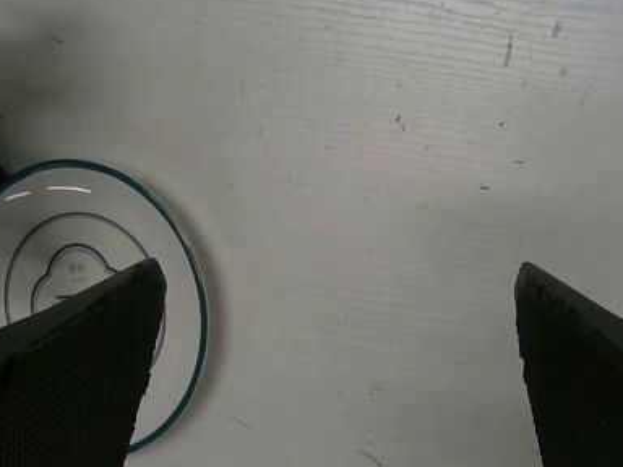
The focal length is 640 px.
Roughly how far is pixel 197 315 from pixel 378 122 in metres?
0.158

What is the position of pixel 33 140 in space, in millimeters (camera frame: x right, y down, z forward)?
(-176, -60, 416)

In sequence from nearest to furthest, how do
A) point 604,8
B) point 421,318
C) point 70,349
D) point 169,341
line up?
1. point 70,349
2. point 604,8
3. point 421,318
4. point 169,341

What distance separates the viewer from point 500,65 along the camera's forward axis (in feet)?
1.024

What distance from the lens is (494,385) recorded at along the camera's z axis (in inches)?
12.99

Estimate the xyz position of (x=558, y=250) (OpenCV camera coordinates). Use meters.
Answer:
(0.125, 0.009, 0.311)

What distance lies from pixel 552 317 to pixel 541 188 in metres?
0.210

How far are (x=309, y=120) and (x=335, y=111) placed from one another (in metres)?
0.016

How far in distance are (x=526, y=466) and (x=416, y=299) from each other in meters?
0.104

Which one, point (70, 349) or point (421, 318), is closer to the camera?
point (70, 349)

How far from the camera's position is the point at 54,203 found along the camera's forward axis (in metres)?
0.415

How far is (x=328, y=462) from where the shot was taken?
368 mm

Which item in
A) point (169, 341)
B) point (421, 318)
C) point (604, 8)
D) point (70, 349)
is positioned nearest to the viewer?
point (70, 349)

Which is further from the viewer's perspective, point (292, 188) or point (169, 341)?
point (169, 341)

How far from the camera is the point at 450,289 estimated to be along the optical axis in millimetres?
333

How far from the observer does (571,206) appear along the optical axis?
1.008 feet

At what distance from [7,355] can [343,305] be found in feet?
0.885

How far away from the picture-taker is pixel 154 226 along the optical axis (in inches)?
15.39

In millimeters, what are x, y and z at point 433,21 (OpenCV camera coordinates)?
(64, -110, 321)

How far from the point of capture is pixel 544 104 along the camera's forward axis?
306mm

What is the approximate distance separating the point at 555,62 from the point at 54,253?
322 mm

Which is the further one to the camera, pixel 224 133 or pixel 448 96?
pixel 224 133

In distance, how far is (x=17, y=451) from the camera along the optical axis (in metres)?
0.092
